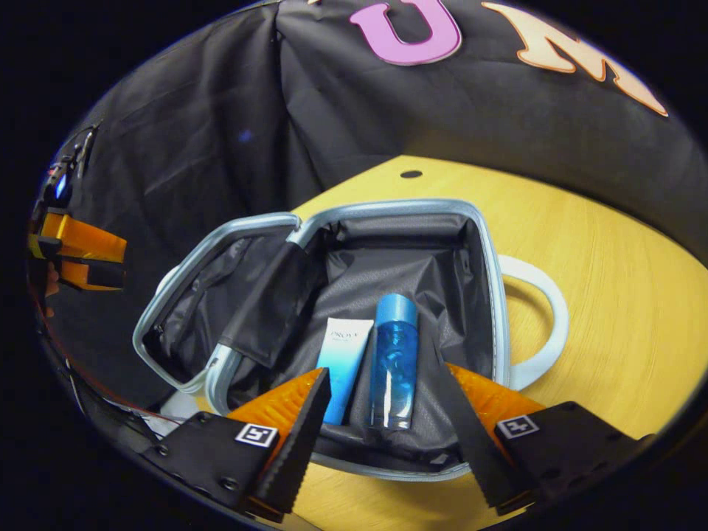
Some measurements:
I need the width of the small blue-capped bottle. (in cm) A rough figure will do. Leave out the unit.
Answer: 4
